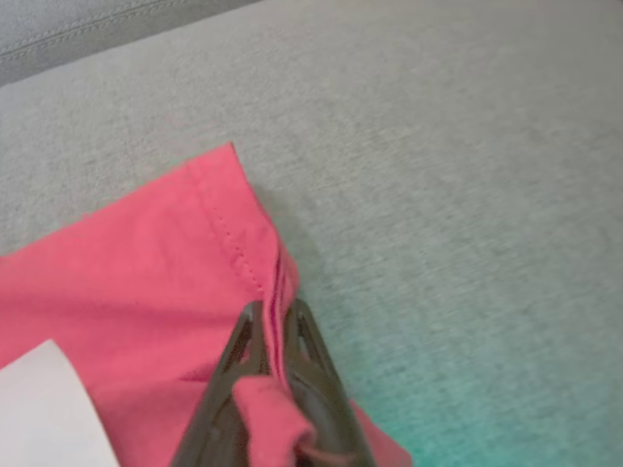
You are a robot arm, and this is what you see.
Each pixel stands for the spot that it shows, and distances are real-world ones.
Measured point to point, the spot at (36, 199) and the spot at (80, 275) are 2 inches apart.
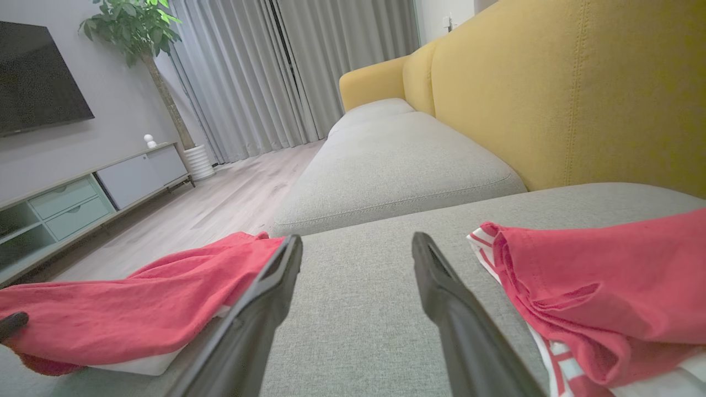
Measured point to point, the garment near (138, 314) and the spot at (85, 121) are 116 inches apart.
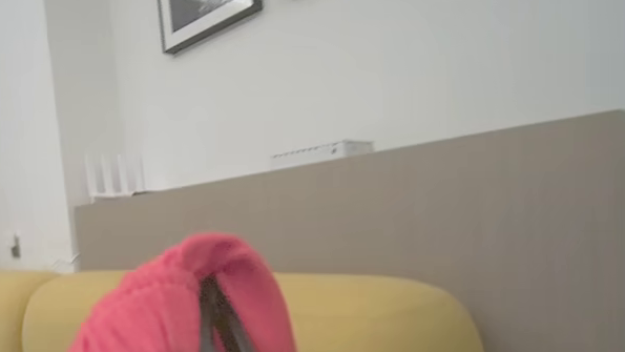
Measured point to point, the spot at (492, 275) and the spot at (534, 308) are 3 inches apart.
